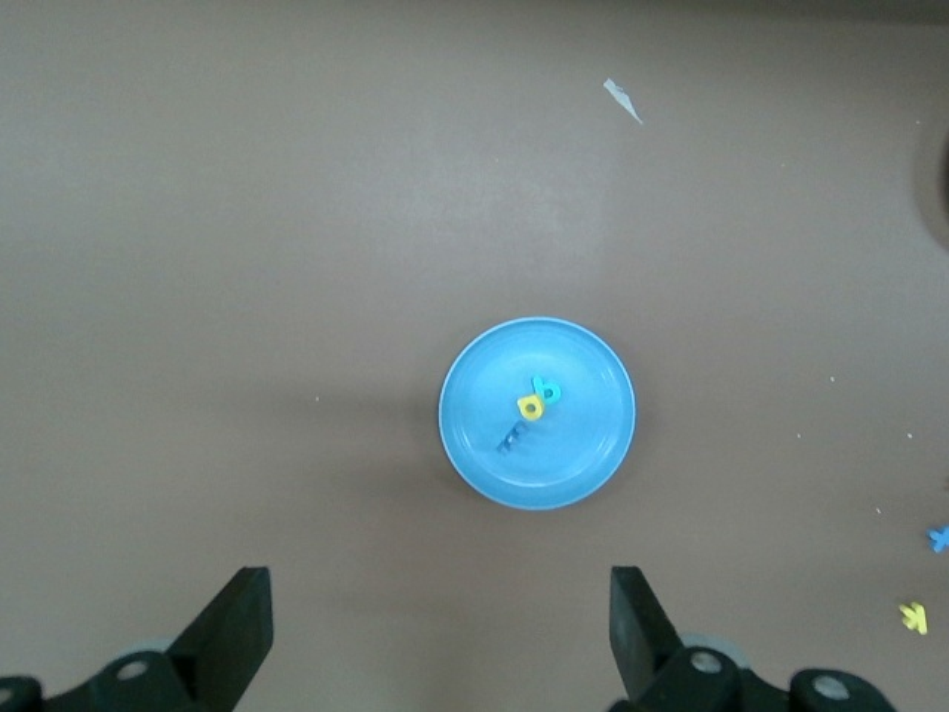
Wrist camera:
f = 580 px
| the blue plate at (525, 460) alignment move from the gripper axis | right: 0.058 metres / down: 0.078 metres |
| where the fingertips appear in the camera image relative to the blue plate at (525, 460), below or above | below |
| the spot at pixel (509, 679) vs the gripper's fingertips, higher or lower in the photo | lower |
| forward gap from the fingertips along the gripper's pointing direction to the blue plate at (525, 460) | 0.429 metres |
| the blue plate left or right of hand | right |
